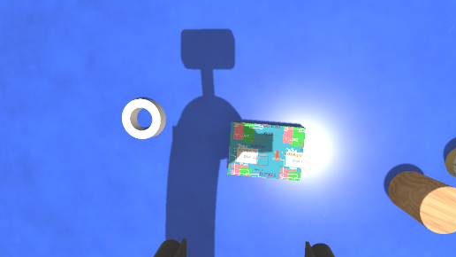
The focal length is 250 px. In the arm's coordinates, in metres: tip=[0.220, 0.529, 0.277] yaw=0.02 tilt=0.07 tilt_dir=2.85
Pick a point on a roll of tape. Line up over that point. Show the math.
Roll of tape: pixel (133, 119)
Spot straight below the gripper: (256, 169)
Gap right in the picture: about -0.178 m
Gap up in the picture: about 0.062 m
Picture right, in the arm's axes = (cos(yaw), sin(yaw)) = (cos(0.02), sin(0.02)) = (1.000, 0.020)
Picture up, in the arm's axes = (-sin(yaw), cos(yaw)) = (-0.020, 1.000)
Move = gap right * picture right + gap up * picture up = -0.178 * (1.000, 0.020) + 0.062 * (-0.020, 1.000) = (-0.179, 0.058) m
Target = tip + move = (0.220, 0.529) + (-0.179, 0.058) = (0.041, 0.587) m
Length of the move = sqrt((-0.179)^2 + 0.058^2) = 0.188 m
Lined up to begin with (within 0.02 m)? 0.188 >= 0.02, so no
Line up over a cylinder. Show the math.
Cylinder: pixel (430, 201)
Spot straight below the gripper: (256, 169)
Gap right in the picture: about 0.197 m
Gap up in the picture: about -0.018 m
Picture right, in the arm's axes = (cos(yaw), sin(yaw)) = (cos(0.02), sin(0.02)) = (1.000, 0.020)
Picture up, in the arm's axes = (-sin(yaw), cos(yaw)) = (-0.020, 1.000)
Move = gap right * picture right + gap up * picture up = 0.197 * (1.000, 0.020) + (-0.018) * (-0.020, 1.000) = (0.197, -0.014) m
Target = tip + move = (0.220, 0.529) + (0.197, -0.014) = (0.417, 0.515) m
Length of the move = sqrt(0.197^2 + (-0.014)^2) = 0.197 m
Lined up to begin with (within 0.02 m)? 0.197 >= 0.02, so no
